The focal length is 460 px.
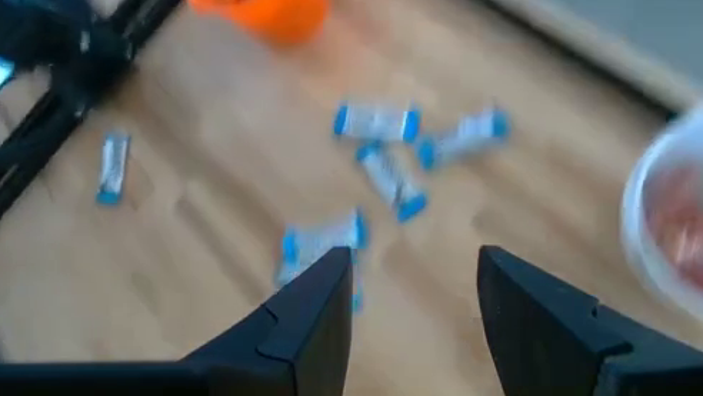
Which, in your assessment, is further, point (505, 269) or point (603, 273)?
point (603, 273)

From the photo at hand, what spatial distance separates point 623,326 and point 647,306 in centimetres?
39.5

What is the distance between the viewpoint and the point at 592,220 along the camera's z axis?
416mm

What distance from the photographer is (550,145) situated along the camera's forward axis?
44.3 centimetres

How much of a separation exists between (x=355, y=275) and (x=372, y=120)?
6.61 inches

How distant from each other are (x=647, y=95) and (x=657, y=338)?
43.5cm

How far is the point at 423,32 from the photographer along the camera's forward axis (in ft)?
1.702

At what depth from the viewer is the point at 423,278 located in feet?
1.520

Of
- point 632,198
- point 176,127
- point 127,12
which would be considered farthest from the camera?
point 127,12

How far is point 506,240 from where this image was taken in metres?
0.441

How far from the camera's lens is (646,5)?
0.450 meters

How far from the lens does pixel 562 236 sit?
42.3 cm

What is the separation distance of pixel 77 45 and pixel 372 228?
0.460 metres

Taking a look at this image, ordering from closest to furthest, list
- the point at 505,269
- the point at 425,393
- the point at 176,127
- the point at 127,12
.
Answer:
the point at 505,269 → the point at 425,393 → the point at 176,127 → the point at 127,12

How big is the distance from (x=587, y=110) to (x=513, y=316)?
42.0cm

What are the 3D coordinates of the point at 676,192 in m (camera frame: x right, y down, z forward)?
(0.271, -0.005, 0.368)

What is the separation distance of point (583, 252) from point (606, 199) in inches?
2.11

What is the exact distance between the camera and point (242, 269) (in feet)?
1.773

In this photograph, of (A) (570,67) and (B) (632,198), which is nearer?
(B) (632,198)

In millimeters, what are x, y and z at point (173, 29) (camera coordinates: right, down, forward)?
(-251, -239, 662)

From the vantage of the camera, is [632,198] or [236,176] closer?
[632,198]

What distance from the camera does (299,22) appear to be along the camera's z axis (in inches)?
21.27

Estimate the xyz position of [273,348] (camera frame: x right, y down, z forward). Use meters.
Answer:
(-0.010, 0.020, 0.062)
